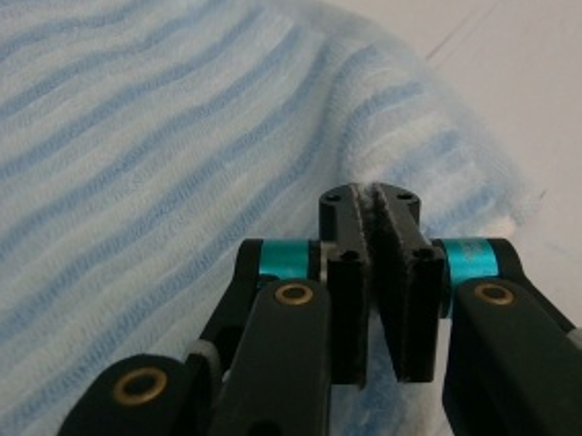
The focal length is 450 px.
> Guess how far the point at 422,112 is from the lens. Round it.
roughly 13 centimetres
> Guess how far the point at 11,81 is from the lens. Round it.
roughly 16 centimetres
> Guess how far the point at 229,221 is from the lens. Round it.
roughly 12 centimetres
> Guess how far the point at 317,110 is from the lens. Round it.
roughly 14 centimetres
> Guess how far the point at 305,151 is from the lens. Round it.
roughly 13 centimetres
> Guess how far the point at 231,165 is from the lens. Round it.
roughly 14 centimetres
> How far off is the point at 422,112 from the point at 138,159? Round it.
roughly 9 centimetres
